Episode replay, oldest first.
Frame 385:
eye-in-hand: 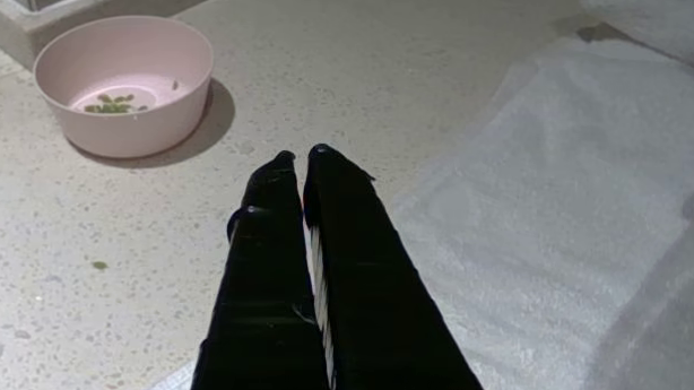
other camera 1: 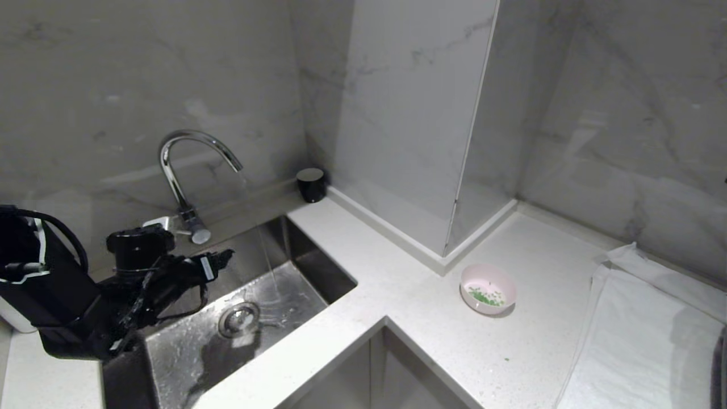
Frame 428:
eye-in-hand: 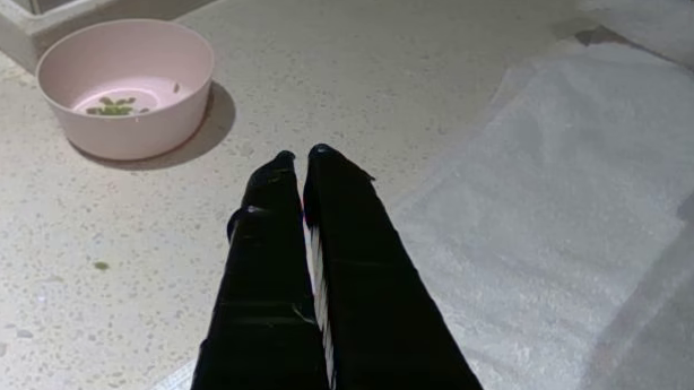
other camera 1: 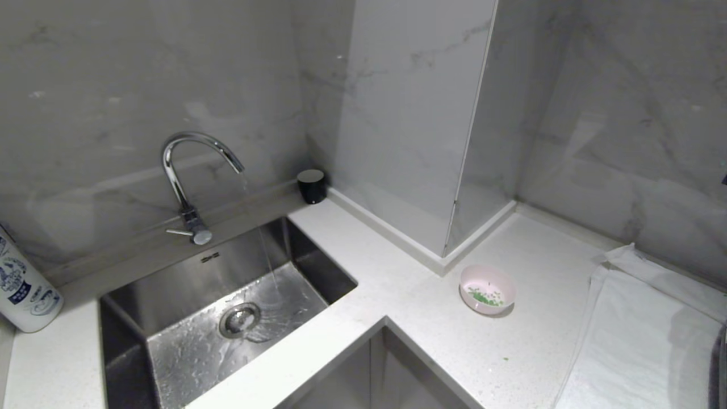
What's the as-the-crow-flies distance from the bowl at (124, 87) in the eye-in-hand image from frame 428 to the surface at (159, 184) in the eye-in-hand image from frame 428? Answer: approx. 11.1 centimeters
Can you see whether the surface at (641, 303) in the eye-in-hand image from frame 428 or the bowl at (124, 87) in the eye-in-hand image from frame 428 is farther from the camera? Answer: the bowl at (124, 87) in the eye-in-hand image from frame 428
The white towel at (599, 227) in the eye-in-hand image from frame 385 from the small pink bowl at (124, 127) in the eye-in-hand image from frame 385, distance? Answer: approx. 28.3 centimeters
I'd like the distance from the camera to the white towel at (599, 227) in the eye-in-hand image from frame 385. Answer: approx. 43.4 centimeters
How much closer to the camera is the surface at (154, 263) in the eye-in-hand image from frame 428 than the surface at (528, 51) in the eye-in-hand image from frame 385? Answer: 17.5 centimeters
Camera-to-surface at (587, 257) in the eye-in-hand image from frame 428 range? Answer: approx. 42.2 centimeters
